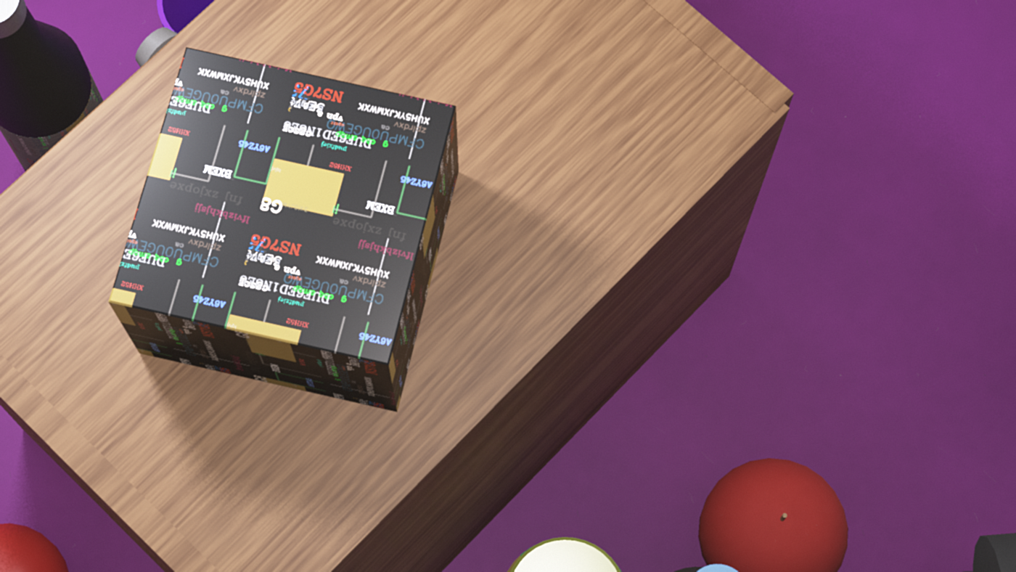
What's the camera depth reading for pixel x=704, y=297? Don't use digits.
One hundred twenty-two centimetres.
depth check: pixel x=562, y=395 beyond the box at pixel x=289, y=229? True or false?
True.
How big is the depth gap between pixel x=866, y=450 and pixel x=466, y=141? Don't use digits.
Twenty-three centimetres.
does the camera sit more than 70 centimetres from pixel x=543, y=287
True or false?
True.
